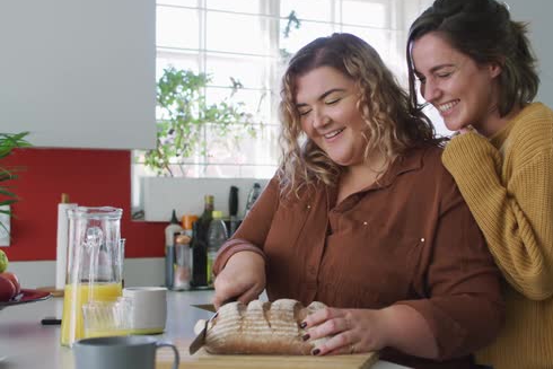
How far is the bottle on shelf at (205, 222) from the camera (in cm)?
299.8
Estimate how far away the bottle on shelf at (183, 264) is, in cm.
288.5
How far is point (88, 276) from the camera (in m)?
1.363
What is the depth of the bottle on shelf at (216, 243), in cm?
295.1
